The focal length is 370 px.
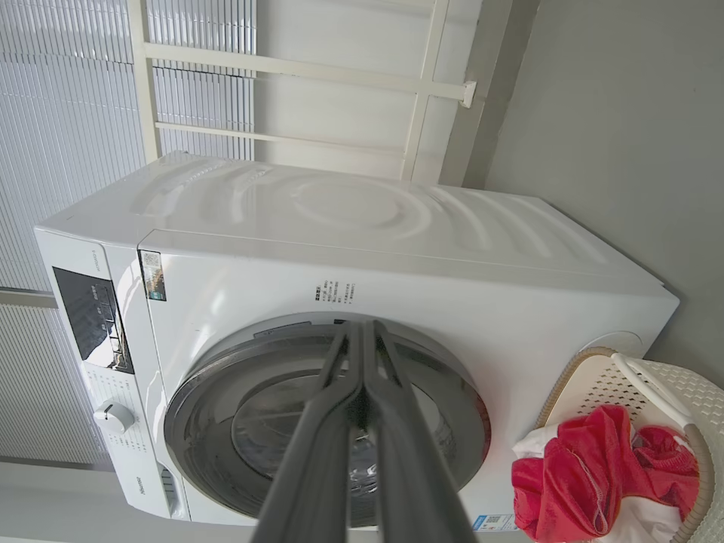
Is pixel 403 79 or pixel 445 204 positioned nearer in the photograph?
pixel 445 204

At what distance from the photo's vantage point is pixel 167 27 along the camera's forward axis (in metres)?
1.070

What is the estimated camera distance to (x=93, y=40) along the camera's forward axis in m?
1.092

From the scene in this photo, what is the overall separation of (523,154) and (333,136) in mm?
596

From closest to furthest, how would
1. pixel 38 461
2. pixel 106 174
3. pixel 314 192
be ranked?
1. pixel 314 192
2. pixel 106 174
3. pixel 38 461

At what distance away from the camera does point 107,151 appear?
124.8 centimetres

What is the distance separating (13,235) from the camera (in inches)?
54.07

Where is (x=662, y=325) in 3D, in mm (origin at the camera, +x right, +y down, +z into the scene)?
(397, 71, 493)

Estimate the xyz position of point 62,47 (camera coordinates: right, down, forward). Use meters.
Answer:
(-0.945, -0.707, 1.097)

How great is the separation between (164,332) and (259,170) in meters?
0.361

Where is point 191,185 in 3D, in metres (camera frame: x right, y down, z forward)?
(-0.275, -0.139, 0.585)

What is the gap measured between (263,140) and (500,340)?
3.406 feet

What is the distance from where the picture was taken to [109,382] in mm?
514

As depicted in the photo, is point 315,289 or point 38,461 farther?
point 38,461

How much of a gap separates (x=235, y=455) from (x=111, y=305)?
307 millimetres

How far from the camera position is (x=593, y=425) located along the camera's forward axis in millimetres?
495

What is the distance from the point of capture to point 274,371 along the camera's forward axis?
1.548ft

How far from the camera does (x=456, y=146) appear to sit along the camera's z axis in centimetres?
118.4

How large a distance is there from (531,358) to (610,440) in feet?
0.438

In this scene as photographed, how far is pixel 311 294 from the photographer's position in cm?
44.2

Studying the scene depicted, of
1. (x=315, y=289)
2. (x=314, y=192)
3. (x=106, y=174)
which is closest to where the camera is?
(x=315, y=289)

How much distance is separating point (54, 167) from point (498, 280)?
1553mm
